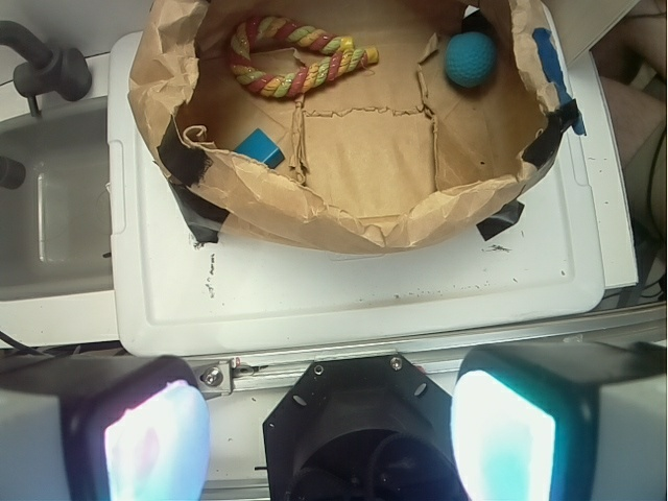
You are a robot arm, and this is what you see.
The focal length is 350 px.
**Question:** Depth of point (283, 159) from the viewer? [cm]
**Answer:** Estimated at 28.3 cm.

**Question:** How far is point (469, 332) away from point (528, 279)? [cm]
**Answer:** Around 6.7 cm, point to point.

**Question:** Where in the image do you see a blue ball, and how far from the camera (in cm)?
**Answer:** (470, 58), 25.8 cm

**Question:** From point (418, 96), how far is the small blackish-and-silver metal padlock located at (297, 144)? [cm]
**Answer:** I don't see any small blackish-and-silver metal padlock in this image.

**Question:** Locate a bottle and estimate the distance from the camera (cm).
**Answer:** I'd need a view that shows the bottle, and this one doesn't.

